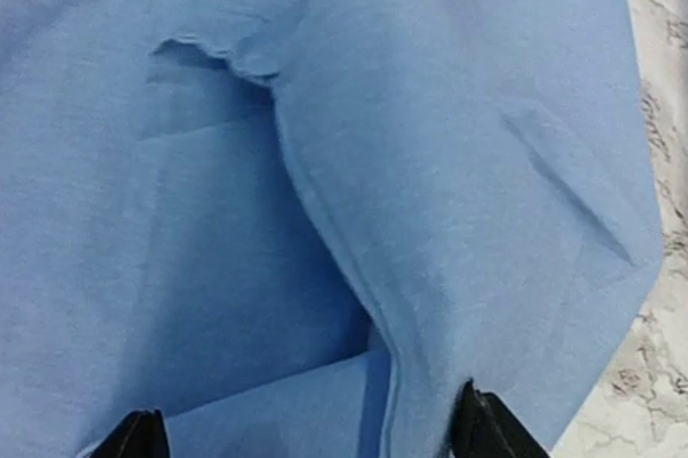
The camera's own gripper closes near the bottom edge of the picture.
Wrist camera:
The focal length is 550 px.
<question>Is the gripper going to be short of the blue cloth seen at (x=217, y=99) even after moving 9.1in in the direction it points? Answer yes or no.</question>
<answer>no</answer>
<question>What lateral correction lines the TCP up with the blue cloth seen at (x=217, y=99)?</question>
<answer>left by 0.026m</answer>
